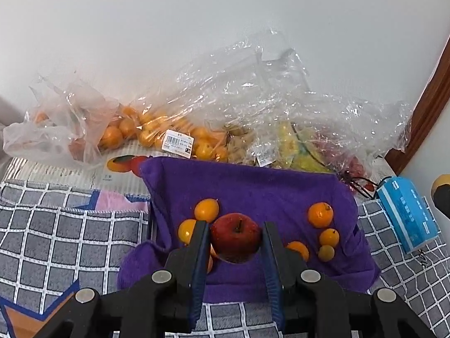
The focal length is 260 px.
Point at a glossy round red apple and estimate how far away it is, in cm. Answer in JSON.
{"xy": [236, 237], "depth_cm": 10.8}
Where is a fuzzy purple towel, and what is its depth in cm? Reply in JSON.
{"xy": [260, 195], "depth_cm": 42.3}
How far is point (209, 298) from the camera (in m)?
0.267
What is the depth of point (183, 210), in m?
0.362
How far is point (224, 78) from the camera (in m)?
0.414
